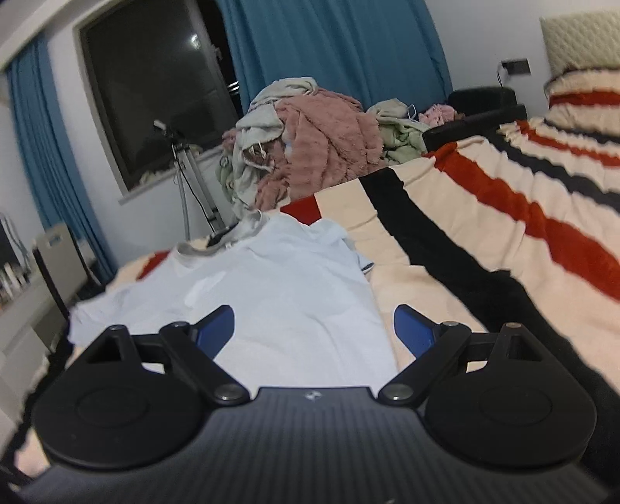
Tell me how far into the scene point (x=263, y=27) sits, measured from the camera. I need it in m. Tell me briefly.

Looks like 1.38 m.

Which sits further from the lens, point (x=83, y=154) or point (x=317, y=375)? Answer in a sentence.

That's point (x=83, y=154).

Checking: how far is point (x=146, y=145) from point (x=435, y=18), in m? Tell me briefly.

Approximately 2.21 m.

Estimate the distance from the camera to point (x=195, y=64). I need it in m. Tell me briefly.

Roughly 1.55 m from the viewpoint.

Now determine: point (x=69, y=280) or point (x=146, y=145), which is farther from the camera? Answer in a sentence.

I think point (x=146, y=145).

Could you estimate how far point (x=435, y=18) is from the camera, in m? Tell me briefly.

About 1.41 m from the camera.

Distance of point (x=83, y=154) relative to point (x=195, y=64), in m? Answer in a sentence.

The distance is about 1.03 m.

